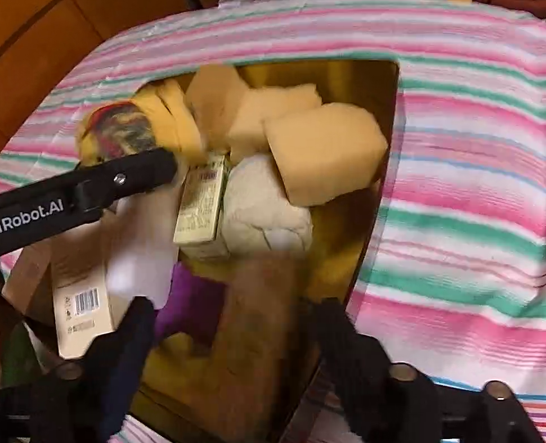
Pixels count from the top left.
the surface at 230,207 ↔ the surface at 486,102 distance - 224 millimeters
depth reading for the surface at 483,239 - 185 millimeters
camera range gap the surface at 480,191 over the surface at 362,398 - 128 millimeters
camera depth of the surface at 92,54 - 652 millimeters
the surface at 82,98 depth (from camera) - 513 millimeters
